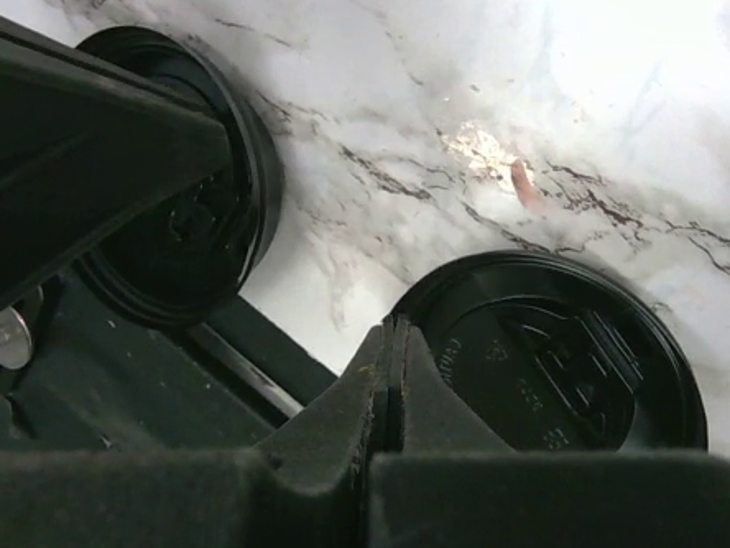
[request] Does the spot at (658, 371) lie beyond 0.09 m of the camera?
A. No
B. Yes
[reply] B
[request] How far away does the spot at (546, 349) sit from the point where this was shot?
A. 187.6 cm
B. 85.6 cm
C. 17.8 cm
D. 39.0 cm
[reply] C
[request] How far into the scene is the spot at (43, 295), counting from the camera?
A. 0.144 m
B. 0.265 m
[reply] B
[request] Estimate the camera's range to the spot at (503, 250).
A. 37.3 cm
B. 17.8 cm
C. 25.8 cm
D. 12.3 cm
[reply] B
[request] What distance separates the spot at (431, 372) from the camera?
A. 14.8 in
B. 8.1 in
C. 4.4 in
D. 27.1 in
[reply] C
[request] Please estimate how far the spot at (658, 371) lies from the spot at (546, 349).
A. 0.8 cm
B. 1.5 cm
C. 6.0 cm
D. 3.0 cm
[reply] D
